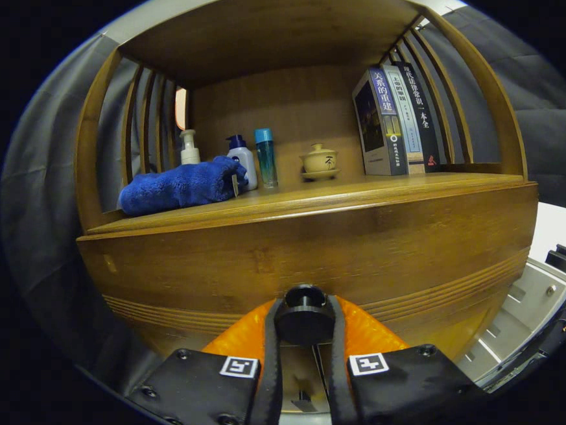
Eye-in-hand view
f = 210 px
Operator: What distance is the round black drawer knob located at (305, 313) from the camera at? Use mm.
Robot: 105 millimeters
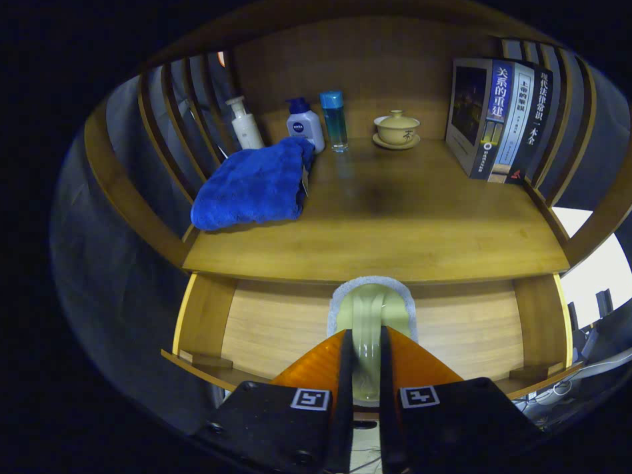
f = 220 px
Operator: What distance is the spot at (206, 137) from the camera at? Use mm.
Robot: 310 millimeters
